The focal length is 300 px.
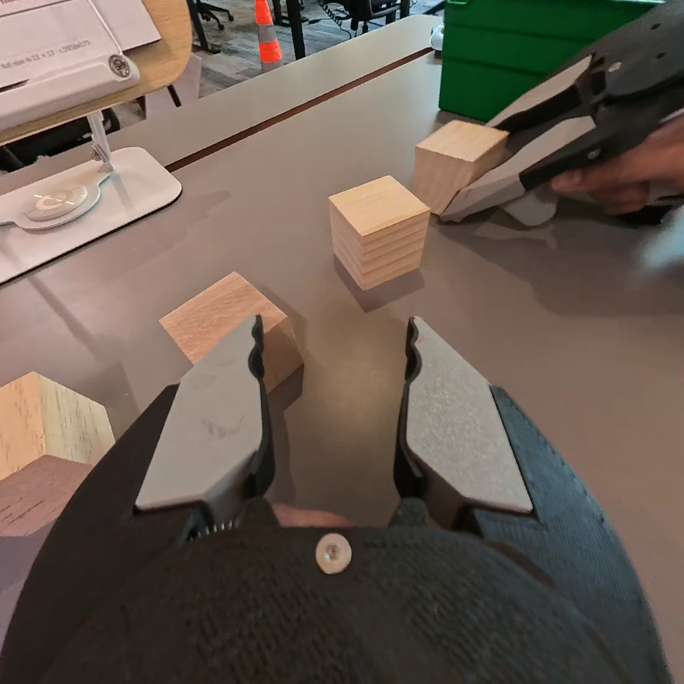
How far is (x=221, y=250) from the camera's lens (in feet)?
0.88

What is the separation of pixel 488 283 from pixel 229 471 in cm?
21.9

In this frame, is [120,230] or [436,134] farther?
[120,230]

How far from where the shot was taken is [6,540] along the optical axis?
152 millimetres

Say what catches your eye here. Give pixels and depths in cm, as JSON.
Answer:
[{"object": "darker cube", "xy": [218, 319], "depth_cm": 15.9}, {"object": "green bin", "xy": [501, 62], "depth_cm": 30.7}, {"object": "orange cone", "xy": [266, 31], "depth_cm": 137.8}]

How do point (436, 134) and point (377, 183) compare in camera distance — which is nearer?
point (377, 183)

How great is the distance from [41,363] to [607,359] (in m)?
0.38

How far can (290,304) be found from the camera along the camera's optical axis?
0.23 metres

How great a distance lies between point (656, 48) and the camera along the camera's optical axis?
0.16 metres

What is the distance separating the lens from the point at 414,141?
0.35 m

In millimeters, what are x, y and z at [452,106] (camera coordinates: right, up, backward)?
(133, 286, -370)

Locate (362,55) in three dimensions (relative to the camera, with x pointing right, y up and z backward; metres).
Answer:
(0.034, 0.493, -0.521)

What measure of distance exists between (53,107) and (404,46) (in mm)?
573

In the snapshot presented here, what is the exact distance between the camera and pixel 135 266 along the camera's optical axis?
263 millimetres

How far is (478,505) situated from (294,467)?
0.396 ft

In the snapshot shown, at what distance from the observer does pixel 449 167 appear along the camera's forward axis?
0.23 m

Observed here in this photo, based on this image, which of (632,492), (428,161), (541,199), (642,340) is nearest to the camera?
(632,492)

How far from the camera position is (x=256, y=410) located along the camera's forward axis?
8.1 cm
